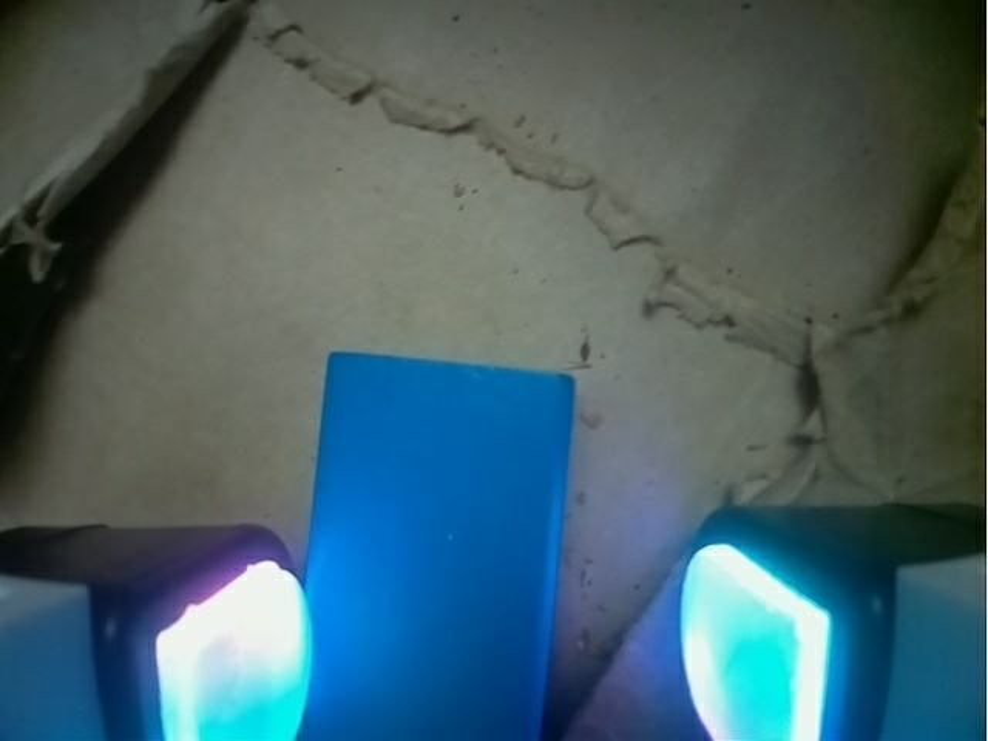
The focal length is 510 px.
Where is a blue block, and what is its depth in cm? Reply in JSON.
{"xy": [443, 456], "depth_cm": 6.3}
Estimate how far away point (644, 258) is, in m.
0.07
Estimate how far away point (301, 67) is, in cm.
7.8
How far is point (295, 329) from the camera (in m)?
0.07
